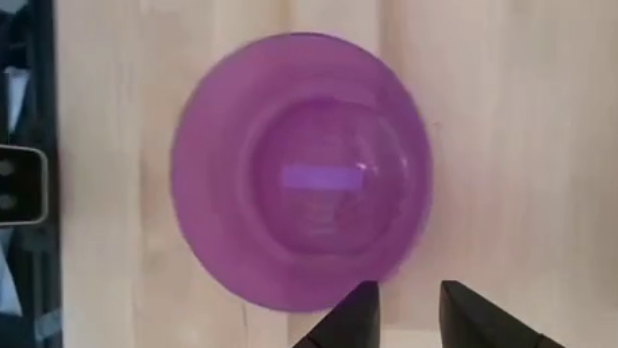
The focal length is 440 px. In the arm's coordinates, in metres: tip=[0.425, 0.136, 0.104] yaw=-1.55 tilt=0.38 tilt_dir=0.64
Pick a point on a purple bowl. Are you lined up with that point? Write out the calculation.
Purple bowl: pixel (303, 152)
Spot straight below the gripper: (446, 247)
Error right in the image ≈ -0.073 m
Error up in the image ≈ 0.048 m
Image right, in the arm's axes = (cos(yaw), sin(yaw)) = (cos(-1.55), sin(-1.55)) = (0.021, -1.000)
Image up, in the arm's axes = (-sin(yaw), cos(yaw)) = (1.000, 0.021)
Move = error right · image right + error up · image up = -0.073 · (0.021, -1.000) + 0.048 · (1.000, 0.021) = (0.046, 0.074) m
Goal = tip + move = (0.425, 0.136) + (0.046, 0.074) = (0.471, 0.210) m
Distance to move = √(0.046² + 0.074²) = 0.087 m
Lined up (within 0.02 m)? 0.087 ≥ 0.02, so no
